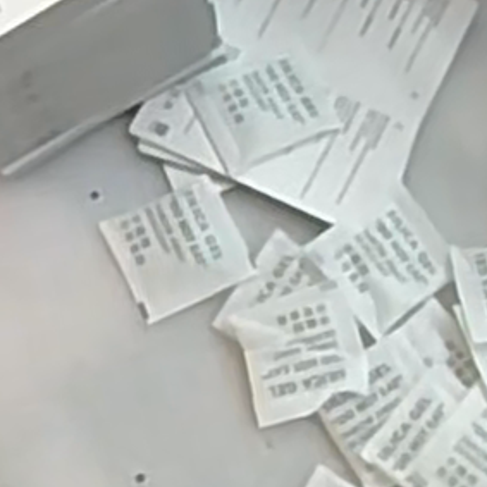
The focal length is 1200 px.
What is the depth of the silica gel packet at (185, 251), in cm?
40.6
